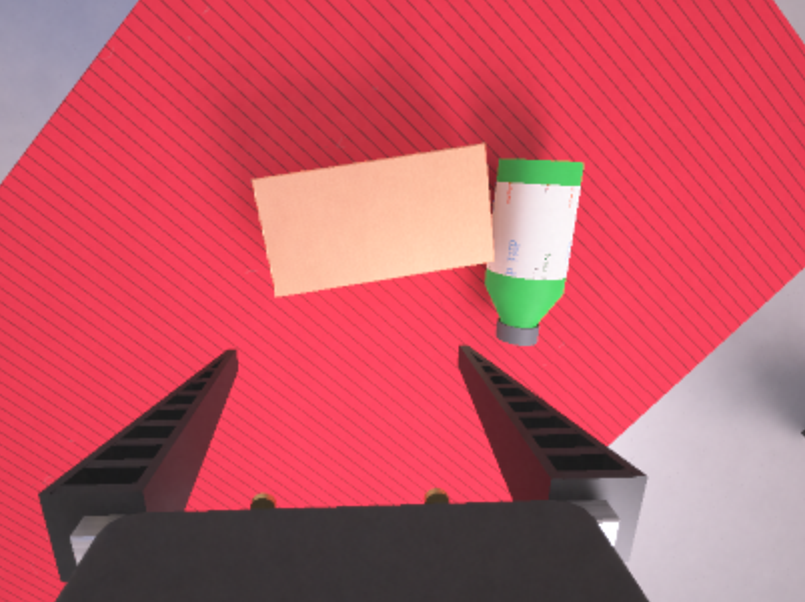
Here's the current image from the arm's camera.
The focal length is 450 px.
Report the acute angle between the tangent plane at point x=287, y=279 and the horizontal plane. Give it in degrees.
0°
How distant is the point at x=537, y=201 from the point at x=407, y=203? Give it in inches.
3.3 in
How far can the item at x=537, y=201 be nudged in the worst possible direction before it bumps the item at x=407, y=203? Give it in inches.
0.3 in
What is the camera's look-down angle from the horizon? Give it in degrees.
71°
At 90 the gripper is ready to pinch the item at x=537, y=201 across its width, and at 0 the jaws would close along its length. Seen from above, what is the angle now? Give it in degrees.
87°
